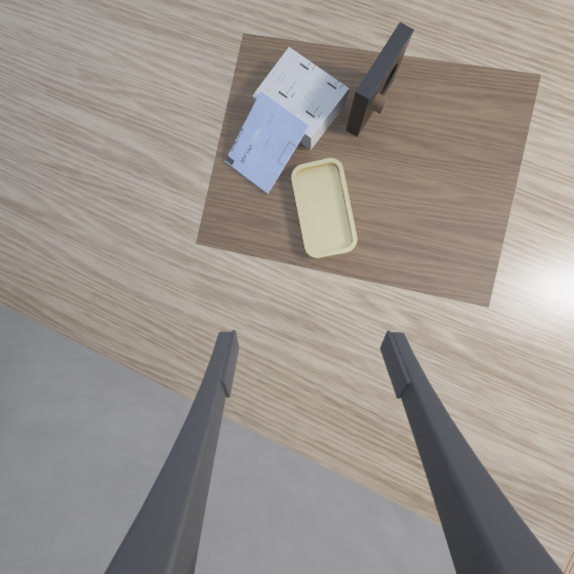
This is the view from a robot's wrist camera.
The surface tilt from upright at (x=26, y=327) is 0 deg.
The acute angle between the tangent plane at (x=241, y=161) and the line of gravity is 73 deg.
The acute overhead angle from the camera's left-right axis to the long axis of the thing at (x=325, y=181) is 79 deg.
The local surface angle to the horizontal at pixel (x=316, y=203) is 0 deg.
